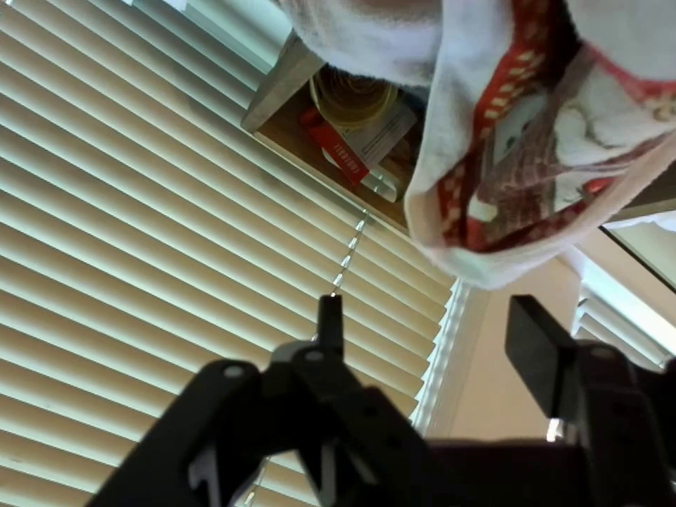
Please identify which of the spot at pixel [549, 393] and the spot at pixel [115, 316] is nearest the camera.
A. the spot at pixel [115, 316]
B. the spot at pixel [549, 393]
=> B
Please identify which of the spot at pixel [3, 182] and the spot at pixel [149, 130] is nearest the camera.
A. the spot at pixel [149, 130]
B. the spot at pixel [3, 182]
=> B
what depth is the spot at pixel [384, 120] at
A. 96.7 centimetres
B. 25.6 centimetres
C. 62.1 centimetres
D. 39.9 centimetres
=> D
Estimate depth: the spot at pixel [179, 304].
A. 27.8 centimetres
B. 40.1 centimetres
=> B
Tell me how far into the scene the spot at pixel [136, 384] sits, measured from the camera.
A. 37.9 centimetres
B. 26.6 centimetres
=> A
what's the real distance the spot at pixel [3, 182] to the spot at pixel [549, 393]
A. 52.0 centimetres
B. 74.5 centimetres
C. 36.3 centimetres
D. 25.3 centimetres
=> C
